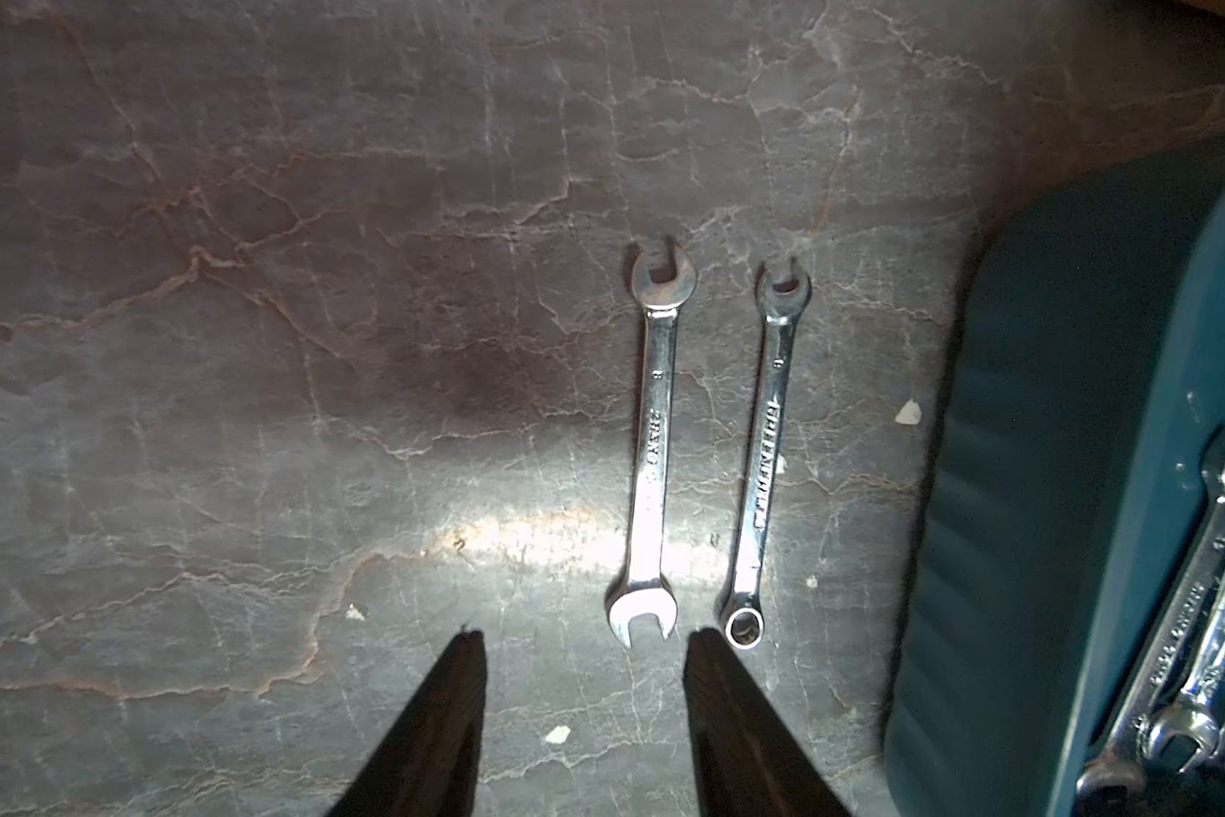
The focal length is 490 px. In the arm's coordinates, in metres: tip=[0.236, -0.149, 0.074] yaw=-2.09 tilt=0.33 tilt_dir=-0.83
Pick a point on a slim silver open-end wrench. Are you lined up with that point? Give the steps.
Slim silver open-end wrench: pixel (637, 596)
Going straight down, the gripper lands at: (566, 508)
Offset right in the image ≈ 0.023 m
Offset up in the image ≈ -0.028 m
Image right, in the arm's axes = (cos(yaw), sin(yaw)) = (cos(-2.09), sin(-2.09)) = (-0.496, -0.868)
Image up, in the arm's axes = (-sin(yaw), cos(yaw)) = (0.868, -0.496)
Move = offset right × image right + offset up × image up = 0.023 × (-0.496, -0.868) + (-0.028) × (0.868, -0.496) = (-0.036, -0.006) m
Target = tip + move = (0.236, -0.149) + (-0.036, -0.006) = (0.200, -0.155) m
Length of the move = √((-0.036)² + (-0.006)²) = 0.036 m
Lined up (within 0.02 m)? 0.036 ≥ 0.02, so no
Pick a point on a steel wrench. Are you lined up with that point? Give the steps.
Steel wrench: pixel (1113, 769)
Going straight down, the gripper lands at: (566, 508)
Offset right in the image ≈ 0.210 m
Offset up in the image ≈ -0.106 m
Image right, in the arm's axes = (cos(yaw), sin(yaw)) = (cos(-2.09), sin(-2.09)) = (-0.496, -0.868)
Image up, in the arm's axes = (-sin(yaw), cos(yaw)) = (0.868, -0.496)
Move = offset right × image right + offset up × image up = 0.210 × (-0.496, -0.868) + (-0.106) × (0.868, -0.496) = (-0.196, -0.130) m
Target = tip + move = (0.236, -0.149) + (-0.196, -0.130) = (0.040, -0.279) m
Length of the move = √((-0.196)² + (-0.130)²) = 0.235 m
Lined up (within 0.02 m)? 0.235 ≥ 0.02, so no
